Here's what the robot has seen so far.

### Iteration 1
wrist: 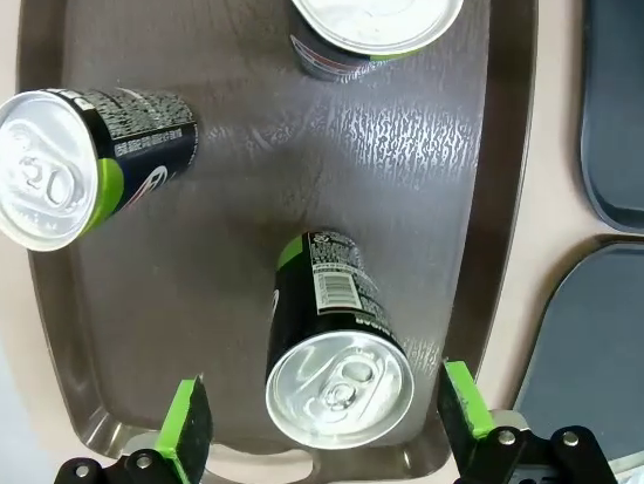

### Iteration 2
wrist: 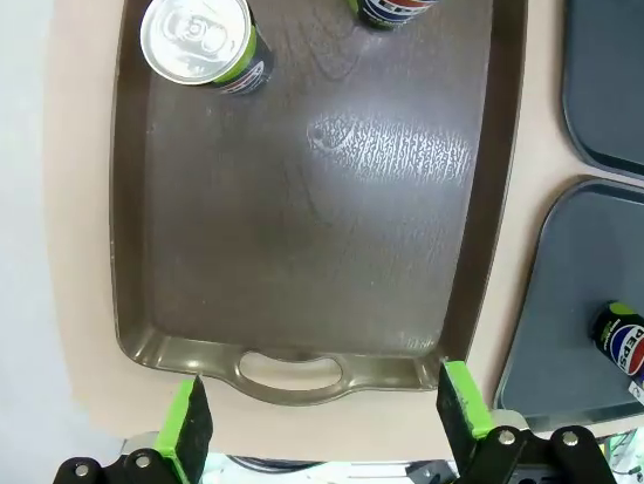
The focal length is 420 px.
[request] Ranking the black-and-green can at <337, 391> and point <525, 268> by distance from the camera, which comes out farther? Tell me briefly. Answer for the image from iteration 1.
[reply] Point <525, 268>, by depth.
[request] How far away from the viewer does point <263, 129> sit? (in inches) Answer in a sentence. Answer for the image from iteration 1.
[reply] Its depth is about 8.8 inches.

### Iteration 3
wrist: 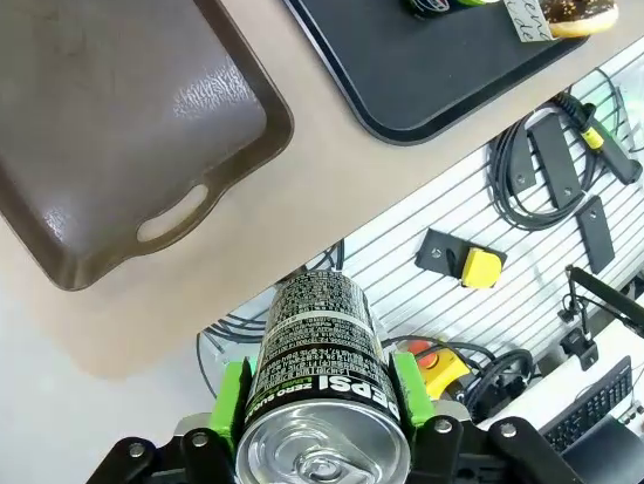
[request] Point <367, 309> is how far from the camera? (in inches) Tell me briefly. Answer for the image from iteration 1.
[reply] Maybe 5.9 inches.
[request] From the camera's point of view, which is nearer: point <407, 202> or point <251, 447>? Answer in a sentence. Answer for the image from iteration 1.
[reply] It looks like point <407, 202> is nearer.
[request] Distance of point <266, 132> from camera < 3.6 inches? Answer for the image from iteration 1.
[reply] no
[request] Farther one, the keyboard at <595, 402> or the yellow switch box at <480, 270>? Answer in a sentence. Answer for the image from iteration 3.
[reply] The keyboard is more distant.
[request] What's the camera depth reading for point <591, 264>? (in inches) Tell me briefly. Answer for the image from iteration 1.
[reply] Depth: 10.2 inches.
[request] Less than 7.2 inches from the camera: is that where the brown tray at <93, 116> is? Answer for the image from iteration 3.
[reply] no
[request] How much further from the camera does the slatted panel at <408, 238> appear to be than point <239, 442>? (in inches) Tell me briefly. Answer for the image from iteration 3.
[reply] 19.6 inches farther.
